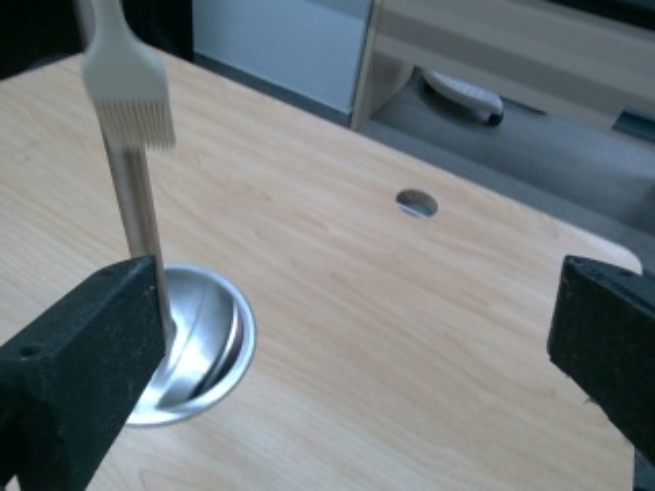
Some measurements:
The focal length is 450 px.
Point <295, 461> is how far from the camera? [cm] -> 30.2 cm.
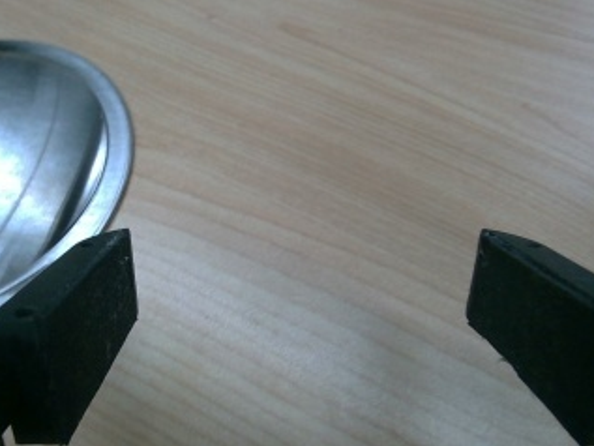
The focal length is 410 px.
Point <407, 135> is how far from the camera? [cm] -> 17.2 cm.
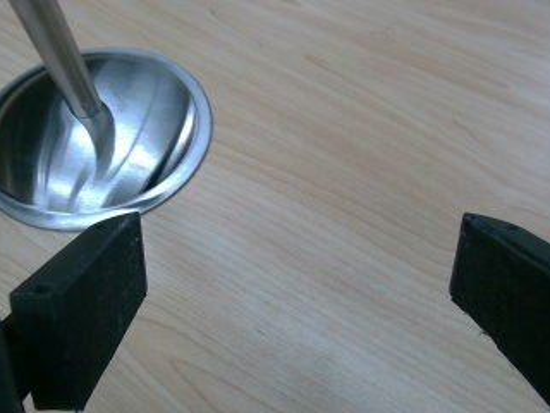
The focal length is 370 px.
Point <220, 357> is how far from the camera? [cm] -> 17.7 cm.
